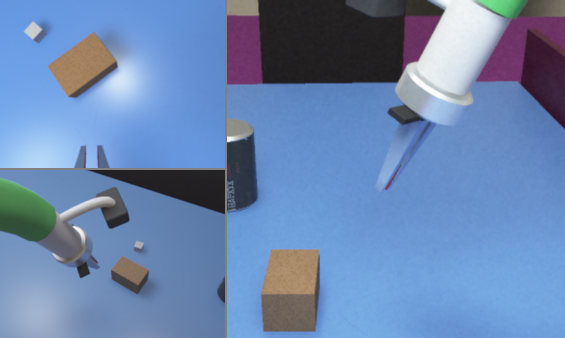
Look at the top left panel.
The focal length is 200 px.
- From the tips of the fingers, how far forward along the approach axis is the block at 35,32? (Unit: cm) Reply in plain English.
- Along the tool axis, the block at 35,32 sits beyond the tool tip by 20 centimeters.
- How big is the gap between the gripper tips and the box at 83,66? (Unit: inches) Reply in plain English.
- From the end effector fingertips to the box at 83,66 it is 6 inches.
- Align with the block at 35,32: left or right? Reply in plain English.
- With respect to the fingers, the block at 35,32 is located on the left.
